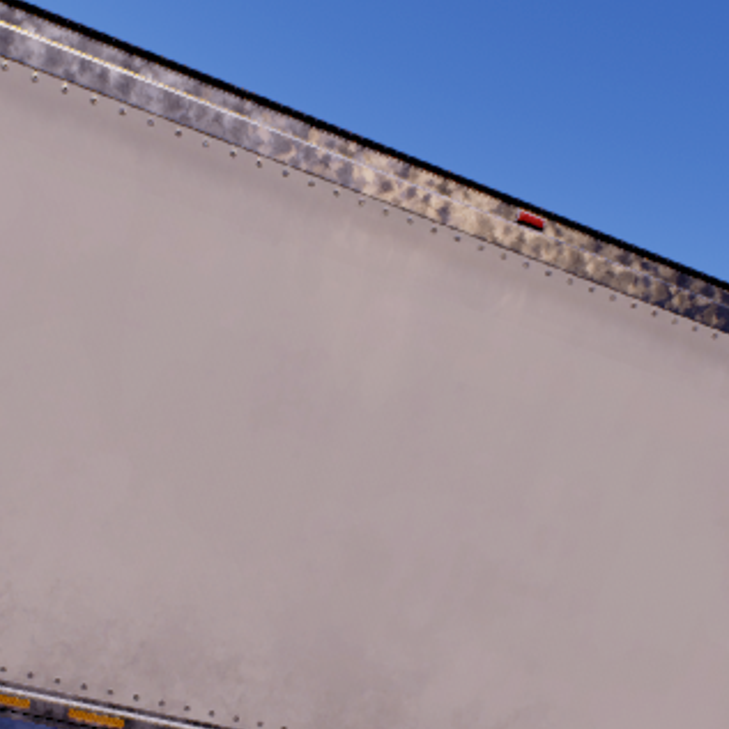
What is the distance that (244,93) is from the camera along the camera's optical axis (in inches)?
128

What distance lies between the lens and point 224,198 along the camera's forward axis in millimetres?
3215

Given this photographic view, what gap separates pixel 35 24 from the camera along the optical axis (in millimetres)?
2996

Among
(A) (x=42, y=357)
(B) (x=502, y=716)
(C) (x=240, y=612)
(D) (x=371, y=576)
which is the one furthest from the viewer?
(B) (x=502, y=716)

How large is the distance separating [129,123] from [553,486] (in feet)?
8.36

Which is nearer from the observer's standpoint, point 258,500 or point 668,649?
point 258,500

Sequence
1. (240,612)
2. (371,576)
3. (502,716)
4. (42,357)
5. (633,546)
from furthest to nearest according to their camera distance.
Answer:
(633,546) > (502,716) > (371,576) > (240,612) > (42,357)

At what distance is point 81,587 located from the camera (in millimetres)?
2945

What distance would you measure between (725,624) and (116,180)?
3.75m

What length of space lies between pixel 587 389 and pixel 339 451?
1275mm

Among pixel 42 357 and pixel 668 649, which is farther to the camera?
pixel 668 649

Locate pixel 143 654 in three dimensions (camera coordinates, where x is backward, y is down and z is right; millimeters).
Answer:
(-3030, 1292, -981)

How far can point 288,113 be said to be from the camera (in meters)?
3.35

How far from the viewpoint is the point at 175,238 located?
3.14 meters

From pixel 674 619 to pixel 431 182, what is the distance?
2.53m

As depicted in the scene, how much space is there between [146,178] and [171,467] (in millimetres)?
1221

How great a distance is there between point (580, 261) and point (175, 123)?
1.96 meters

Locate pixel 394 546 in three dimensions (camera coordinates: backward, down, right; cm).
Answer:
(-346, 86, 13)

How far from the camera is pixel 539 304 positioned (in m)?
3.74

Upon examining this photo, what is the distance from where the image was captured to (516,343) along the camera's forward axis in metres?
3.69

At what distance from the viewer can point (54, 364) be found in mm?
2938

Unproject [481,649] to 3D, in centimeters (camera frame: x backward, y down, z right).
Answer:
(-362, 141, 56)

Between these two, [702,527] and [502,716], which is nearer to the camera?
[502,716]
